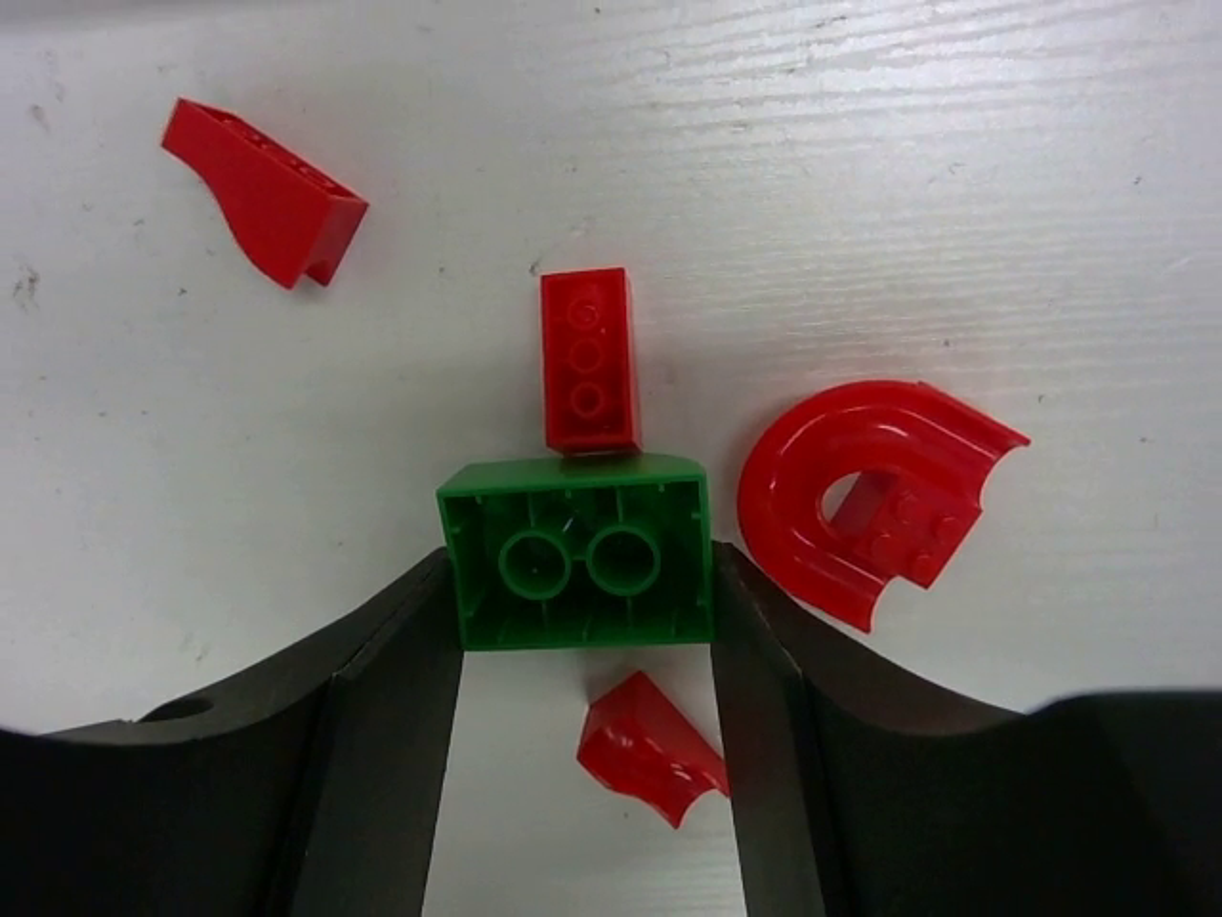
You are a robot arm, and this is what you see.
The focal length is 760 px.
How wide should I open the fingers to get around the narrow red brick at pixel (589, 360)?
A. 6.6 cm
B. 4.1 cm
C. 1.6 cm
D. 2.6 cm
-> C
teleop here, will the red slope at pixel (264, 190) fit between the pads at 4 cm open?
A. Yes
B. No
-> A
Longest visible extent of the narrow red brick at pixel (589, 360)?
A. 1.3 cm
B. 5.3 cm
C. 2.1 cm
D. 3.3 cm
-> D
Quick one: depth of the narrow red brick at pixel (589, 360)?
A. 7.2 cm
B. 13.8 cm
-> B
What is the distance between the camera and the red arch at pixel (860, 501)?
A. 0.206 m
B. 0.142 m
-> B
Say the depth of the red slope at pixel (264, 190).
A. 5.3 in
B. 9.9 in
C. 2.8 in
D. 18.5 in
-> A
